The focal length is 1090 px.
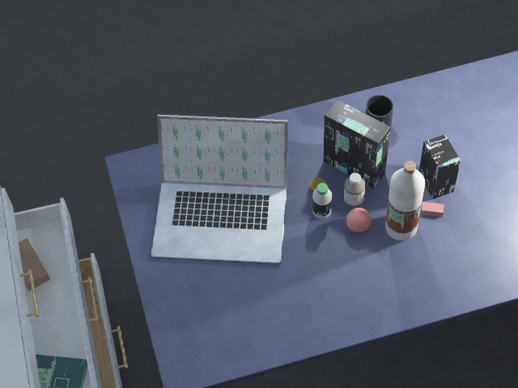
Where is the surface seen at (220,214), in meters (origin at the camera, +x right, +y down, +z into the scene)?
(-0.107, 0.058, 3.053)

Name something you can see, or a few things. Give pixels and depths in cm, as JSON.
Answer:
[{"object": "block", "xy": [432, 209], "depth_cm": 302.2}]

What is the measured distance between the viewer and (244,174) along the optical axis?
307.3 cm

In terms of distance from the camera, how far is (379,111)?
319.5cm

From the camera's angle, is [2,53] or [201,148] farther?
[2,53]

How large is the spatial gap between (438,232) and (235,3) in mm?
1840

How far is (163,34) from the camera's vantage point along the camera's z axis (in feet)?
14.562

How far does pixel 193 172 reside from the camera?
121.45 inches

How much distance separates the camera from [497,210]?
9.971ft

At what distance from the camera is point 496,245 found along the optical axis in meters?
2.983

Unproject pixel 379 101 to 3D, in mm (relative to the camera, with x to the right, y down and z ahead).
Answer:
(346, -267, 3155)

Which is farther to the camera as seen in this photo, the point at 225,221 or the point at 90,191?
the point at 90,191

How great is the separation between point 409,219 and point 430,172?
6.95 inches

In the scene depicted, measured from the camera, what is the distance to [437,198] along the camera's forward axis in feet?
10.062

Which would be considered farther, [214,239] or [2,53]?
[2,53]

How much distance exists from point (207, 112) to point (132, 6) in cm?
63.9

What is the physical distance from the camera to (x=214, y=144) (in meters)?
3.027

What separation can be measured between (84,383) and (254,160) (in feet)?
2.792
